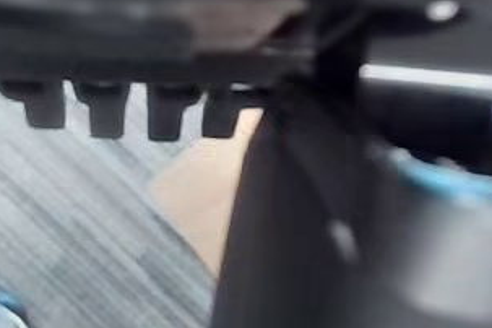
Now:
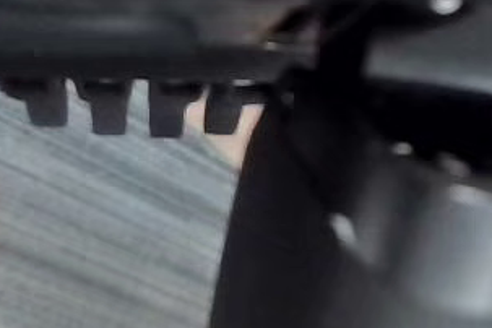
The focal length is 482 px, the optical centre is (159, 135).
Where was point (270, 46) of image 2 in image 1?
on the gripper
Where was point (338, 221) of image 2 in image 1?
on the gripper
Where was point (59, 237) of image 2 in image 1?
out of view
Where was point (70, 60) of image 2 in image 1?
on the gripper
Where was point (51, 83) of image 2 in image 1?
on the gripper
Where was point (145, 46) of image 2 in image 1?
on the gripper
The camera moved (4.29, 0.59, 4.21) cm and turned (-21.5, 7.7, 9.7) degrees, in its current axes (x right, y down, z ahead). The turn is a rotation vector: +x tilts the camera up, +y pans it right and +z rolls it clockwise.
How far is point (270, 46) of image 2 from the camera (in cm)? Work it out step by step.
Same point in image 1: it moves with the camera, so can't triangulate
Estimated depth ≈ 6.2 cm
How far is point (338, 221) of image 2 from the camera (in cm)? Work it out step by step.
Same point in image 1: it moves with the camera, so can't triangulate
Estimated depth ≈ 4.9 cm
